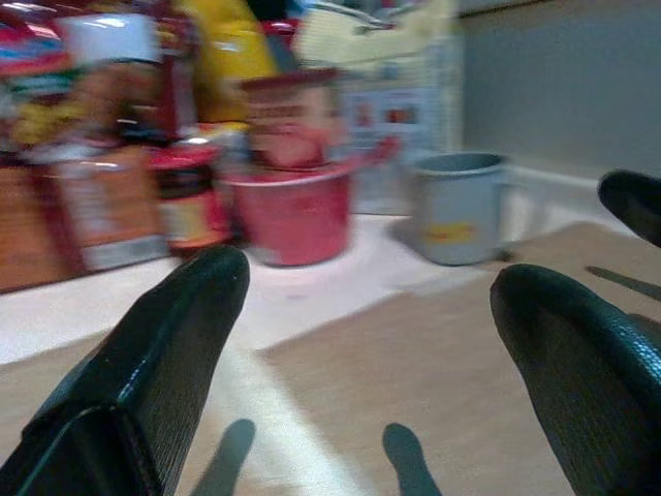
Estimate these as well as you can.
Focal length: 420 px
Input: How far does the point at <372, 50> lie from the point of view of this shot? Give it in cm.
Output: 40 cm
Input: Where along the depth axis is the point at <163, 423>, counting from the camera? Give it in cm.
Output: 6 cm
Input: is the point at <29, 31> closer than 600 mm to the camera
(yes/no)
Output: Yes
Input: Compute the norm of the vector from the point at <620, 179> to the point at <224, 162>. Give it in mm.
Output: 317 mm
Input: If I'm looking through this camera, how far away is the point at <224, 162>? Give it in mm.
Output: 400 mm
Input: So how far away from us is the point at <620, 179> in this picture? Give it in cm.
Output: 20 cm
